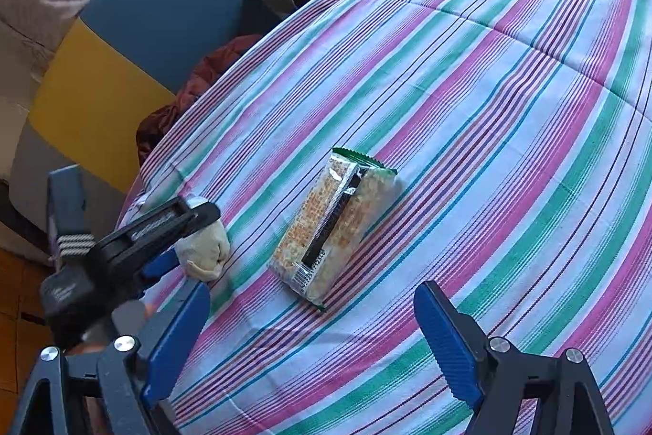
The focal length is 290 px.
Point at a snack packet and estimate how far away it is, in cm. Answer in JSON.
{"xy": [351, 191], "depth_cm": 18.8}
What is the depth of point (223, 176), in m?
0.311
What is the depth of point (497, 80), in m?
0.173
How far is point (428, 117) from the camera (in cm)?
19.9
